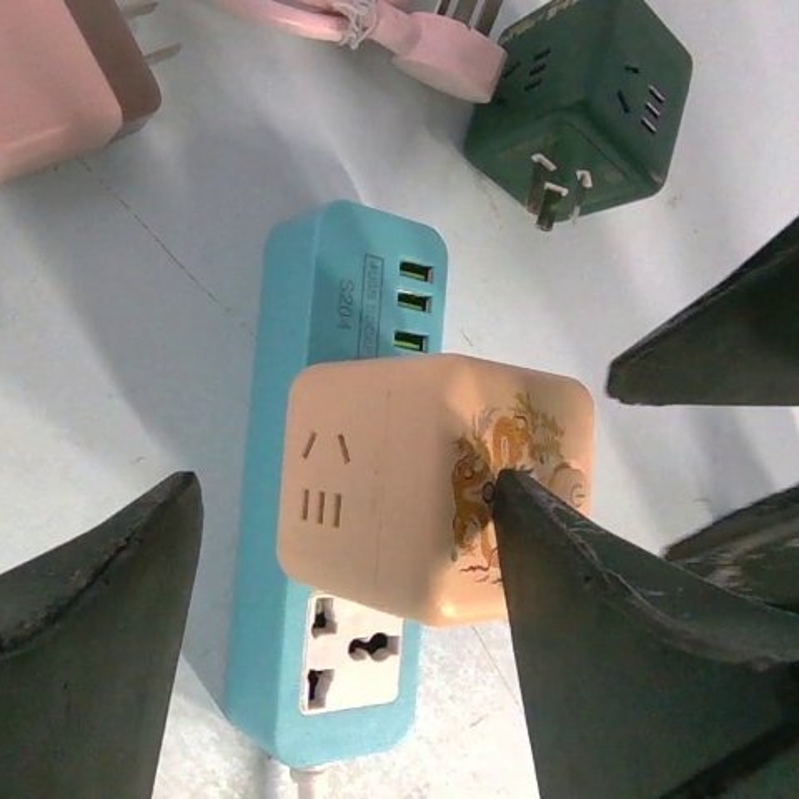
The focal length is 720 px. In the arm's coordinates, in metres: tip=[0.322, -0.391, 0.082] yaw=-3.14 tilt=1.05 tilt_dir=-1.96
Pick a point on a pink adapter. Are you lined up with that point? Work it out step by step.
Pink adapter: pixel (37, 67)
Where the gripper would land if lowered vertically: (281, 479)
Gap right in the image ≈ -0.055 m
Gap up in the image ≈ 0.095 m
Image right, in the arm's axes = (cos(yaw), sin(yaw)) = (cos(-3.14), sin(-3.14)) = (-1.000, -0.002)
Image up, in the arm's axes = (-sin(yaw), cos(yaw)) = (0.002, -1.000)
Move = gap right × image right + gap up × image up = -0.055 × (-1.000, -0.002) + 0.095 × (0.002, -1.000) = (0.055, -0.095) m
Goal = tip + move = (0.322, -0.391) + (0.055, -0.095) = (0.377, -0.486) m
Length of the move = √(0.055² + (-0.095)²) = 0.110 m
Lined up (within 0.02 m)? 0.110 ≥ 0.02, so no
